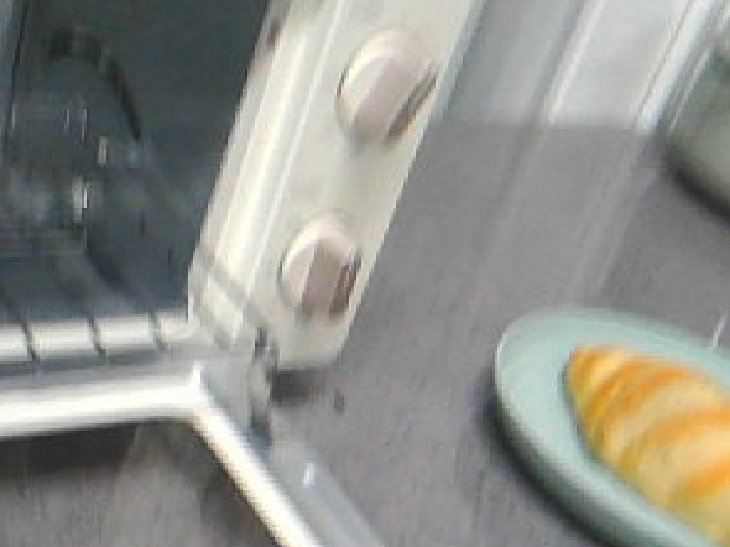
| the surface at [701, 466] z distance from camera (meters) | 0.538 |
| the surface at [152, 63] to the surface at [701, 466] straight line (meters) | 0.291 |
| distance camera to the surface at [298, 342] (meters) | 0.479 |
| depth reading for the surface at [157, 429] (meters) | 0.484 |
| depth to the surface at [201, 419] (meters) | 0.446 |
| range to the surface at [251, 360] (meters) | 0.472 |
